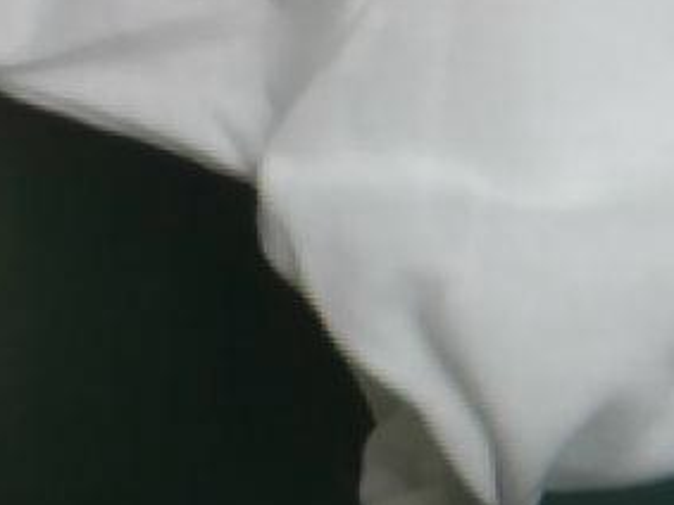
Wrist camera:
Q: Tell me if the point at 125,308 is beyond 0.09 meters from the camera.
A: Yep
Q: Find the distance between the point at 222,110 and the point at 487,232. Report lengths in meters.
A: I'd say 0.039 meters.
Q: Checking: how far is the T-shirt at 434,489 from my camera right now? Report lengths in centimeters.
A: Approximately 16.9 centimeters.
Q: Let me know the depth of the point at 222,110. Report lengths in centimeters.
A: Around 16.4 centimeters.
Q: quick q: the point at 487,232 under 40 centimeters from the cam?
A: Yep
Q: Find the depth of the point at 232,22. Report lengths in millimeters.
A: The camera is 159 millimeters from the point at 232,22.
